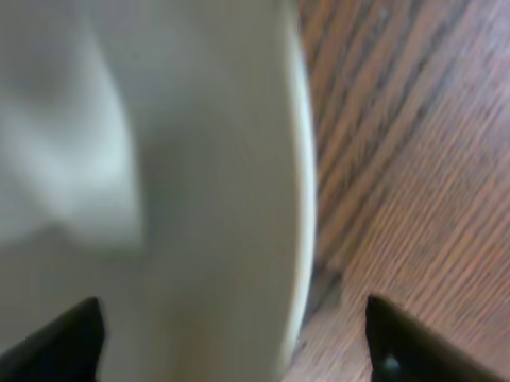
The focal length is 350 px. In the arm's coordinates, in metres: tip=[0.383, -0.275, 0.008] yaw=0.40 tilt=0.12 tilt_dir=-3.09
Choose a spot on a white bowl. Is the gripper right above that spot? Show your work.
White bowl: at (70, 104)
Going straight down, the gripper lands at: (231, 283)
Gap right in the image ≈ -0.043 m
Gap up in the image ≈ 0.054 m
Image right, in the arm's axes = (cos(yaw), sin(yaw)) = (cos(0.40), sin(0.40)) = (0.921, 0.389)
Image up, in the arm's axes = (-sin(yaw), cos(yaw)) = (-0.389, 0.921)
Move = gap right × image right + gap up × image up = -0.043 × (0.921, 0.389) + 0.054 × (-0.389, 0.921) = (-0.061, 0.033) m
New position = tip + move = (0.383, -0.275) + (-0.061, 0.033) = (0.322, -0.242) m
Length of the move = √((-0.061)² + 0.033²) = 0.069 m
Lined up (within 0.02 m)? 0.069 ≥ 0.02, so no
